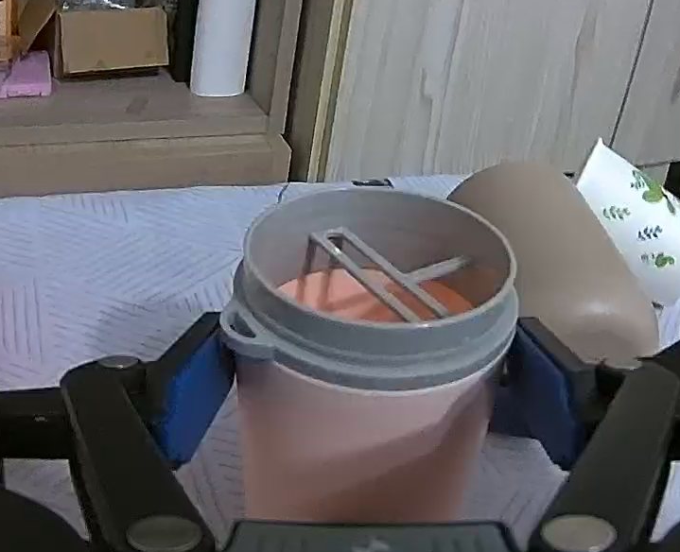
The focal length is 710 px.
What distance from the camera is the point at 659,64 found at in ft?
2.568

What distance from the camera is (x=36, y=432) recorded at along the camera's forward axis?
9.4 centimetres

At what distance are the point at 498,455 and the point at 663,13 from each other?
688 millimetres

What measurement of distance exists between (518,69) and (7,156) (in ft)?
1.687

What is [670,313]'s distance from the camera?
36.2 cm

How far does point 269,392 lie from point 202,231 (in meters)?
0.224

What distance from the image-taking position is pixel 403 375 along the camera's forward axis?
13.3cm

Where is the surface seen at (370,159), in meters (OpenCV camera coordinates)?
(0.030, -0.115, 0.692)

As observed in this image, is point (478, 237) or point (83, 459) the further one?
point (478, 237)

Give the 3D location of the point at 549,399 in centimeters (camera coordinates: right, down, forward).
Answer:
(3.9, 2.4, 12.7)

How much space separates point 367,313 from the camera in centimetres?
15.9

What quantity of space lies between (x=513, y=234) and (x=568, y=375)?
0.508 feet

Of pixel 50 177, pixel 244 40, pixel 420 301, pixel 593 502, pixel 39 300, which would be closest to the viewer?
pixel 593 502

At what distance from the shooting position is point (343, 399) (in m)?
0.135

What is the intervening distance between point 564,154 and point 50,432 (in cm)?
78.7

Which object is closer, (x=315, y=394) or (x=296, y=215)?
(x=315, y=394)

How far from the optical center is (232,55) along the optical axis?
70.0 centimetres

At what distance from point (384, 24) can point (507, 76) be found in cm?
16.4

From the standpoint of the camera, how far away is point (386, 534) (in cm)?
6.5

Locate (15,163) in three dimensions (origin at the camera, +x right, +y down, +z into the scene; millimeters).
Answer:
(-292, -92, 582)

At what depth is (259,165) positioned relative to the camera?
682 mm

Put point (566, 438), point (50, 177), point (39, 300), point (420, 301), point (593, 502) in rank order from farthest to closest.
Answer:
point (50, 177) > point (39, 300) > point (420, 301) > point (566, 438) > point (593, 502)
